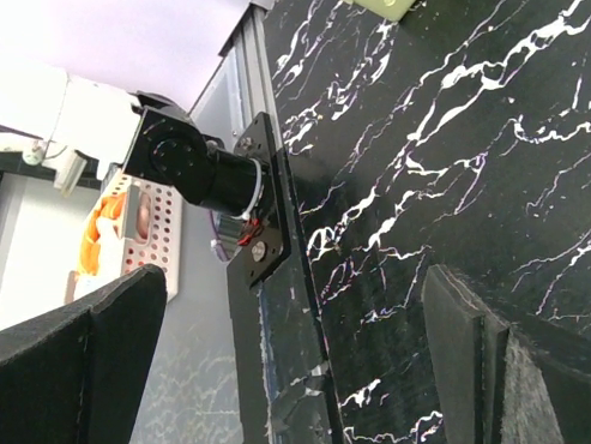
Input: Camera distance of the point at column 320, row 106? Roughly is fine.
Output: The point at column 320, row 106 sits about 49 centimetres away.
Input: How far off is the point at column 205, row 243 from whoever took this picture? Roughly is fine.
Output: About 65 centimetres.
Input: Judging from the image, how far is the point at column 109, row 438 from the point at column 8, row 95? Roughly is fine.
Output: Best guess: 38 centimetres.
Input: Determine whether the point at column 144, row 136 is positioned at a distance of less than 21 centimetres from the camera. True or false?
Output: False.
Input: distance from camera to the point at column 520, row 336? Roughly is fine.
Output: 9 centimetres from the camera.
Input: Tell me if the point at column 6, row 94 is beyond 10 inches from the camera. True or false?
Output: True.
